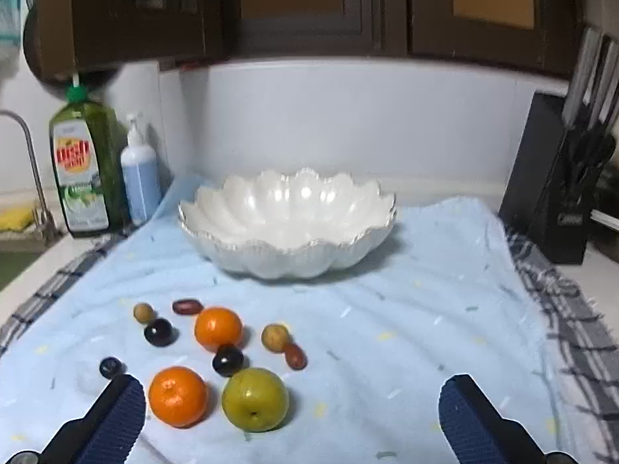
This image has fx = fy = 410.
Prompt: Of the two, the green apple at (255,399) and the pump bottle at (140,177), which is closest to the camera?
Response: green apple

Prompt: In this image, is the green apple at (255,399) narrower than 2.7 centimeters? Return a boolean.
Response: false

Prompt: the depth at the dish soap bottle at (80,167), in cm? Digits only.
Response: 55.9

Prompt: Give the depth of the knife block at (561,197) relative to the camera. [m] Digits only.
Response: 0.456

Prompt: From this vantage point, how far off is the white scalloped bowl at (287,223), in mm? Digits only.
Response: 611

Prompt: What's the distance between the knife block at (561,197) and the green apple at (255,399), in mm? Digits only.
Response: 467

